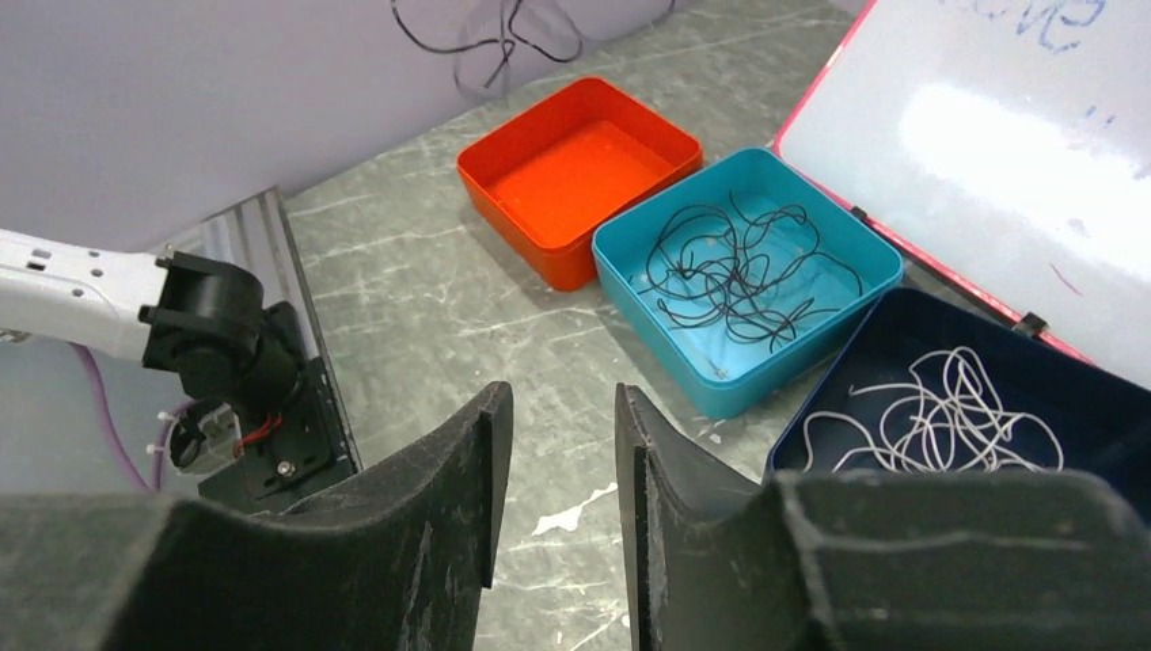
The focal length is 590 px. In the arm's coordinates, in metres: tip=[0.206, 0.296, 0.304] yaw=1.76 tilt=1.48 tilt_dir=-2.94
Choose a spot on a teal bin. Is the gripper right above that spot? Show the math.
Teal bin: pixel (745, 270)
Where the gripper would land: (648, 604)
Error right in the image ≈ 0.101 m
Error up in the image ≈ 0.266 m
Image right, in the arm's axes = (cos(yaw), sin(yaw)) = (cos(1.76), sin(1.76)) = (-0.188, 0.982)
Image up, in the arm's axes = (-sin(yaw), cos(yaw)) = (-0.982, -0.188)
Move = error right × image right + error up × image up = 0.101 × (-0.188, 0.982) + 0.266 × (-0.982, -0.188) = (-0.280, 0.049) m
Goal = tip + move = (0.206, 0.296) + (-0.280, 0.049) = (-0.074, 0.345) m
Length of the move = √((-0.280)² + 0.049²) = 0.284 m
Lined up (within 0.02 m)? 0.284 ≥ 0.02, so no
